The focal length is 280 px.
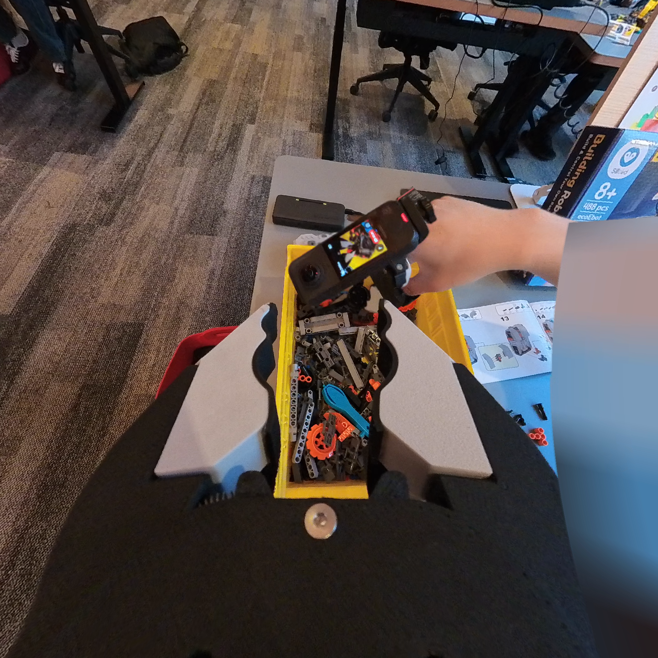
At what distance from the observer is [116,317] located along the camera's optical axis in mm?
1130

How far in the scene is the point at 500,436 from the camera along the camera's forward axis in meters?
0.069

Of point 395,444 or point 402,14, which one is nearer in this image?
point 395,444

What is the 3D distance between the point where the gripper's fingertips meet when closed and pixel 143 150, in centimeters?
206.7

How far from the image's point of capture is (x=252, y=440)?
0.226 ft

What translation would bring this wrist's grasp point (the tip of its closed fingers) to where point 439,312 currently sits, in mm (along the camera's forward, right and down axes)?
(221, 151, -8)

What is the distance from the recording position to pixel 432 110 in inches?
82.02

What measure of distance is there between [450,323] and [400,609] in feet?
1.138

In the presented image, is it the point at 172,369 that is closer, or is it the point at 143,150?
the point at 172,369

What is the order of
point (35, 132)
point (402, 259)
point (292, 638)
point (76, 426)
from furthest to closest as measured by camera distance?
point (35, 132)
point (76, 426)
point (402, 259)
point (292, 638)

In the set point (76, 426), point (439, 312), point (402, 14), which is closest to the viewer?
point (439, 312)

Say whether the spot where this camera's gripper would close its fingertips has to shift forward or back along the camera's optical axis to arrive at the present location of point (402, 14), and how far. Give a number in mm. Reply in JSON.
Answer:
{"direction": "forward", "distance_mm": 1006}

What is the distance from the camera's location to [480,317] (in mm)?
463

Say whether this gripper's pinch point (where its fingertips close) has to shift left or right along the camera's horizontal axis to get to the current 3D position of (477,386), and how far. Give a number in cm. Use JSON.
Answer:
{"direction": "right", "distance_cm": 4.5}

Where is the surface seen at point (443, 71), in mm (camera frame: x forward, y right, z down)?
(2523, 1044, -2350)

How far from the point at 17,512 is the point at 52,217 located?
124.3 cm

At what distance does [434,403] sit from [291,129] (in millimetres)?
2257

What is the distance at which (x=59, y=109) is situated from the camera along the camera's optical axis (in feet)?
5.451

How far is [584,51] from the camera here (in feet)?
4.091

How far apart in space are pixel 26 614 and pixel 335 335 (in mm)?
1151

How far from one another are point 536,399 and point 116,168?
6.810 feet

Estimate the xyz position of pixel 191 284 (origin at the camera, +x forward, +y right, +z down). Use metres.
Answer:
(1.241, -0.617, -0.198)

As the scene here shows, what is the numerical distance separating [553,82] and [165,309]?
3.368 meters

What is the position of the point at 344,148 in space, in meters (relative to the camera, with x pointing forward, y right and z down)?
(1.829, 0.101, -1.193)

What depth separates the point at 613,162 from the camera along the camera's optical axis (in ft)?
1.197

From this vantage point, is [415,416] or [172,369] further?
[172,369]

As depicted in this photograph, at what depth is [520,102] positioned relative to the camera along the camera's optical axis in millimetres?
1762
